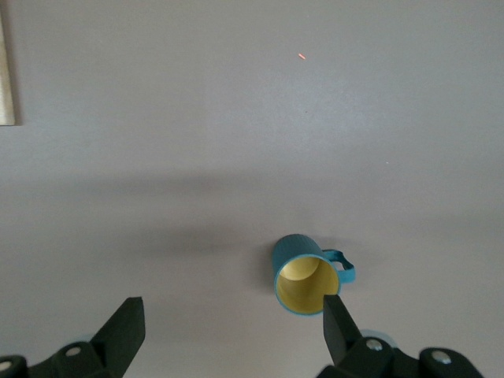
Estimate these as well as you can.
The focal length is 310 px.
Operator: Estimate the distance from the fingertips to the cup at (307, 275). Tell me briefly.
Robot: Something like 320 mm.
